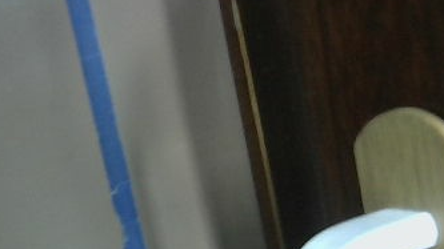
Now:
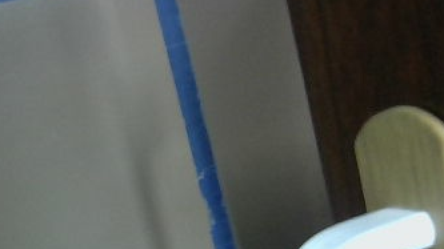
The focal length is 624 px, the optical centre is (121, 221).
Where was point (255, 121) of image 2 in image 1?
[172, 138]
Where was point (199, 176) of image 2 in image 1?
[112, 191]
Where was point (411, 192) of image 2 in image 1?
moved
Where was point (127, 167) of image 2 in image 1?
[36, 179]
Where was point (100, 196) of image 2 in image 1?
[7, 209]
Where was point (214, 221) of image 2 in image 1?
[126, 238]
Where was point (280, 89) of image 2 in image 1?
[198, 106]
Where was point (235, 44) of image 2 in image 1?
[152, 58]
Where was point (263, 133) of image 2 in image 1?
[180, 150]
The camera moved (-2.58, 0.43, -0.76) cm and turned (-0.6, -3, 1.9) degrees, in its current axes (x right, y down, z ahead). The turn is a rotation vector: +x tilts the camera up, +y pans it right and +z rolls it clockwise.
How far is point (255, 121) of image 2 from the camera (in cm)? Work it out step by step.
In image 1: (172, 138)
Lens distortion: small
Without the rotation = (172, 138) rotated by (0.6, 3, -1.9) degrees = (202, 129)
Parallax in x = 202 − 255 = -53 px
Pixels from centre = 202 − 121 = 81 px
Depth = (focal length × move right − pixels from centre × move ahead) / parallax = (624 × (-2.58) − 81 × (-0.76)) / (-53) = (-1609.92 − (-61.56)) / (-53) = -1548.36 / (-53) = 29.2 cm
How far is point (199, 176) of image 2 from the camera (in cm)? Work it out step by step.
In image 1: (112, 191)
Lens distortion: small
Without the rotation = (112, 191) rotated by (0.6, 3, -1.9) degrees = (144, 184)
Parallax in x = 144 − 199 = -55 px
Pixels from centre = 144 − 121 = 23 px
Depth = (focal length × move right − pixels from centre × move ahead) / parallax = (624 × (-2.58) − 23 × (-0.76)) / (-55) = (-1609.92 − (-17.48)) / (-55) = -1592.44 / (-55) = 29.0 cm
